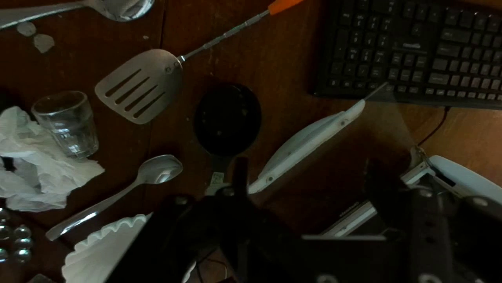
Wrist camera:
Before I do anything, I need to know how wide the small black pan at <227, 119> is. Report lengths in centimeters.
about 8.6 cm
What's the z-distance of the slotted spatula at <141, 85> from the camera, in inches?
about 12.8 in
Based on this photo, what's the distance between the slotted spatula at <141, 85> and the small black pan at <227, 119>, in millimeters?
about 110 mm
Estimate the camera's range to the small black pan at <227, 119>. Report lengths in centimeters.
about 37.1 cm
